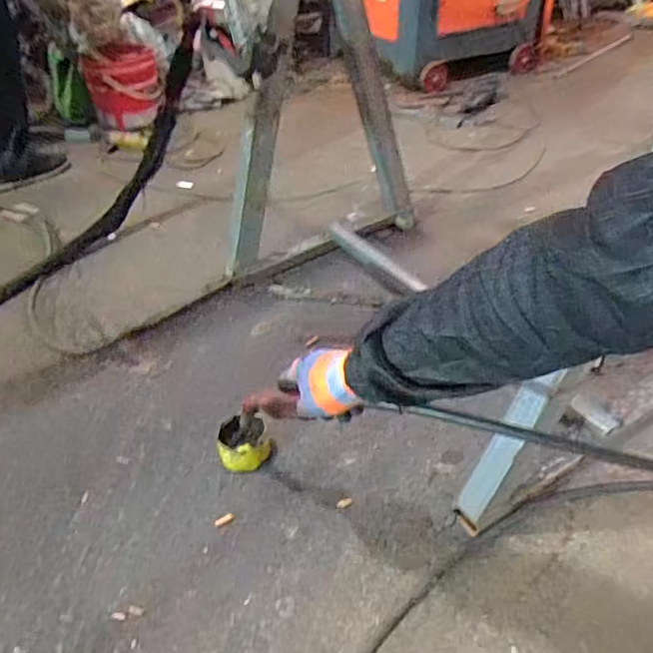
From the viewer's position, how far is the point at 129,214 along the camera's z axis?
1.37m

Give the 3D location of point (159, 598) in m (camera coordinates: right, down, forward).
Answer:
(-0.212, 0.345, 0.707)

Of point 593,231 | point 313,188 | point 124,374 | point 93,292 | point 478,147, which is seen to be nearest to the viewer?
point 593,231

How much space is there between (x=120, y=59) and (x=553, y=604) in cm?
176.2

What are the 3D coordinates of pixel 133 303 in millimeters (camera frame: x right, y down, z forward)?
(-404, -49, 1168)

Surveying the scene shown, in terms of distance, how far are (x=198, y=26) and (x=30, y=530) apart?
0.94m

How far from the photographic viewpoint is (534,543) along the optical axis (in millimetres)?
752

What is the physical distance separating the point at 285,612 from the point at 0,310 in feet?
2.86

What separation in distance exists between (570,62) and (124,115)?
1.82 metres

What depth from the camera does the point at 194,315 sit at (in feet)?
3.68

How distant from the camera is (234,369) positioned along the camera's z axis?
3.395 feet

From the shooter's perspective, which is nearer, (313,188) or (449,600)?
(449,600)

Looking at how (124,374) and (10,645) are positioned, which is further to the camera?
(124,374)

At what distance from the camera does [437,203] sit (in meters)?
1.46

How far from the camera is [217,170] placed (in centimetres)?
163.8

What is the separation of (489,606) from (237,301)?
2.389 feet

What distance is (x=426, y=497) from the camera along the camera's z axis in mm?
811

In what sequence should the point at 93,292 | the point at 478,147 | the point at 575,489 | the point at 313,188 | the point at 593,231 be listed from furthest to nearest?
the point at 478,147, the point at 313,188, the point at 93,292, the point at 575,489, the point at 593,231

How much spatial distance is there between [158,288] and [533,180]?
104.9 cm

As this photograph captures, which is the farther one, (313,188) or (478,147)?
(478,147)

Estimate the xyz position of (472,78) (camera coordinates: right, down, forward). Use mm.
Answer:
(561, -951, 2140)

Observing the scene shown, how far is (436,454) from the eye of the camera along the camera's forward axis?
866 millimetres

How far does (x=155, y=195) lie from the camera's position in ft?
4.83
